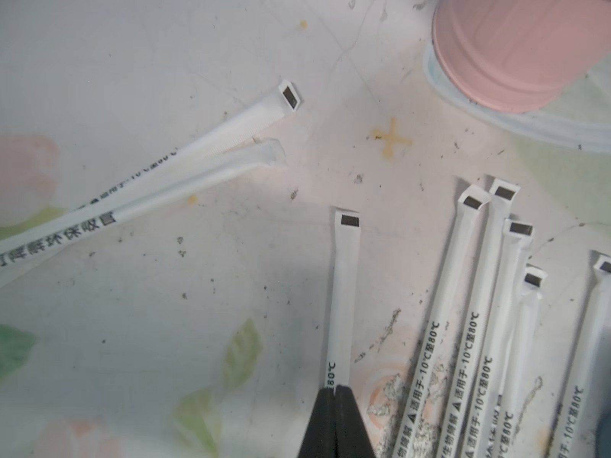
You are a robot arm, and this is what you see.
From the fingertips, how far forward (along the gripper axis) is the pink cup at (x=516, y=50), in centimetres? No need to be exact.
8 cm.
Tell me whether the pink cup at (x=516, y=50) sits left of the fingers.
No.
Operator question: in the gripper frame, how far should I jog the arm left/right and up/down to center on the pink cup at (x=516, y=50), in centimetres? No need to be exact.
8 cm to the right and 11 cm up.
